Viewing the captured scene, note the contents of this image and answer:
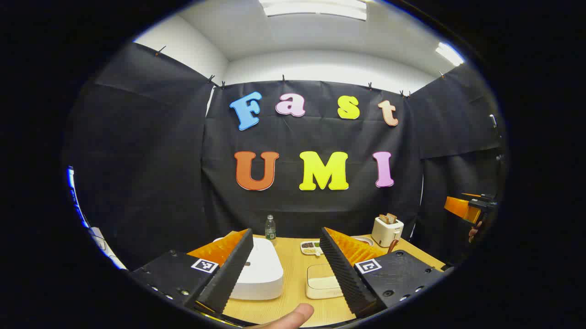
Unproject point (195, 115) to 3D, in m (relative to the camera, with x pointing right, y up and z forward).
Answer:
(-0.672, 0.398, 0.789)

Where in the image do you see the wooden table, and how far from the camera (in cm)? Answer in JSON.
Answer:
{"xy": [293, 273], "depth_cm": 42.8}

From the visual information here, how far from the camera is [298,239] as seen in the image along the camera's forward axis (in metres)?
0.779

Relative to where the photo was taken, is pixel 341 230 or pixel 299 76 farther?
pixel 299 76

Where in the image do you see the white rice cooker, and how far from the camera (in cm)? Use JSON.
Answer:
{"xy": [257, 273], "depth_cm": 27.0}

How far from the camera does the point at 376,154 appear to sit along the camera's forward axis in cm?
90.1

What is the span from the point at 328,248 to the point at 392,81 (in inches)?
67.15

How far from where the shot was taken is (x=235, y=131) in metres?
0.947

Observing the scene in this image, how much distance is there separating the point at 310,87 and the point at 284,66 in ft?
2.037

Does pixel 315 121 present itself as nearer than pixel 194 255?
No

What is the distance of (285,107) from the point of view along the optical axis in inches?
37.53

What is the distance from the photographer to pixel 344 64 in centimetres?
113.6

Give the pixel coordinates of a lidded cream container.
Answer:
(322, 281)

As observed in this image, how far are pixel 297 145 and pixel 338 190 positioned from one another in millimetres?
431

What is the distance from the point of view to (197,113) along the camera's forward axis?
2.646 ft

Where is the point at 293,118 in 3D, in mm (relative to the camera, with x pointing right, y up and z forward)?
(8, 371, 948)

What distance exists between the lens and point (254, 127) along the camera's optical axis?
3.107 ft

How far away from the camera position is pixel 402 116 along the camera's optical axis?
865 mm

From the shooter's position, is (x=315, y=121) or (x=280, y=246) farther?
(x=315, y=121)

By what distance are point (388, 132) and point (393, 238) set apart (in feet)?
2.714
